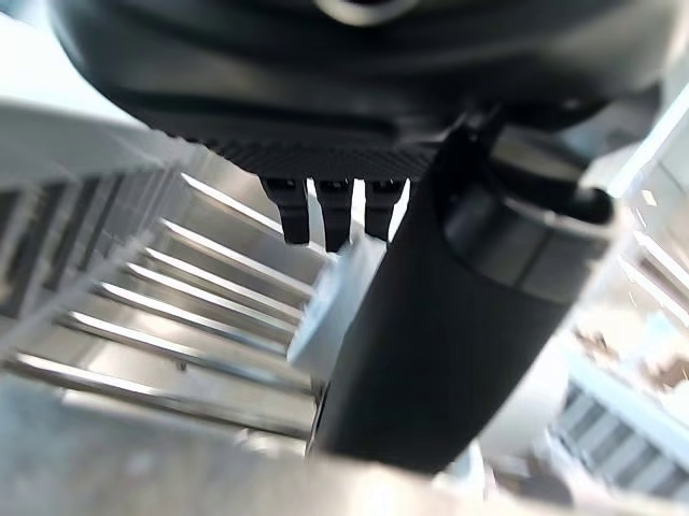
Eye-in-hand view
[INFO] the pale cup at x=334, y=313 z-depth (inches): 6
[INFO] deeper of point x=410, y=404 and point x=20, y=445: point x=410, y=404
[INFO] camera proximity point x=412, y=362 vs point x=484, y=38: point x=484, y=38
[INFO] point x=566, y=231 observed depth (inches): 2
